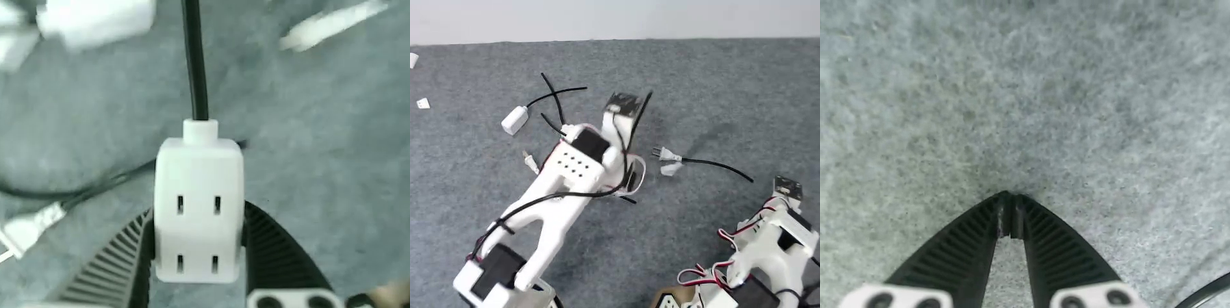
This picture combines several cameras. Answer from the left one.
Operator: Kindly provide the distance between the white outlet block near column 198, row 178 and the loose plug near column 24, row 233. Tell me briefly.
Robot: Roughly 0.155 meters.
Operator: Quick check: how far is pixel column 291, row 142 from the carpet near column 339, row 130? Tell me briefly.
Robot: ~0.026 meters
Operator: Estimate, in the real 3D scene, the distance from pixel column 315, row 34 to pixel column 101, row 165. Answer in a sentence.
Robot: That's roughly 0.133 meters.
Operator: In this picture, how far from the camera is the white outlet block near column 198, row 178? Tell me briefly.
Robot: Close to 0.102 meters.
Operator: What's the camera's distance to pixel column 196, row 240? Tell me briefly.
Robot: About 0.105 meters from the camera.
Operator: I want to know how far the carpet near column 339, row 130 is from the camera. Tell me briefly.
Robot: Close to 0.172 meters.
